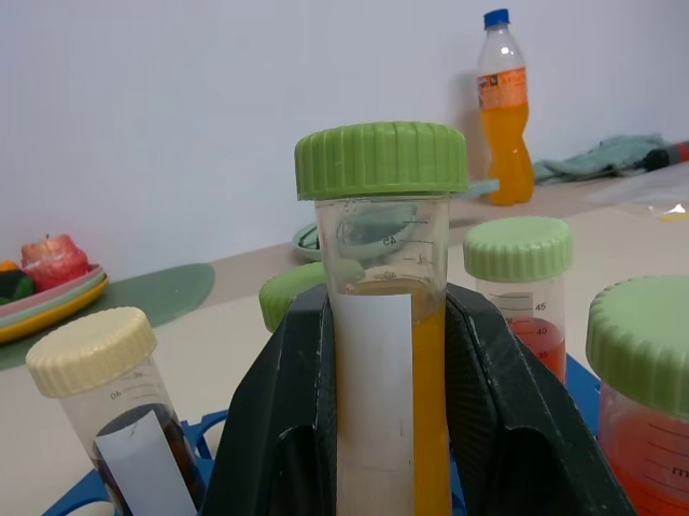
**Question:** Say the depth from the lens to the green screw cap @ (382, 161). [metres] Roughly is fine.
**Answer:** 0.07 metres.

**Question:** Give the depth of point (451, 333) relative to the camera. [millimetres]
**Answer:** 80 millimetres.

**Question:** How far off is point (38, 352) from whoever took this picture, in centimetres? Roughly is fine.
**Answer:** 13 centimetres.

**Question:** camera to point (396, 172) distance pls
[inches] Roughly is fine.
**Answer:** 3 inches.

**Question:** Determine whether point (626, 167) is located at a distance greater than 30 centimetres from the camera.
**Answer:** Yes.

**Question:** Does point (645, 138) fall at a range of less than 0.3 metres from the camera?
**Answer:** No.

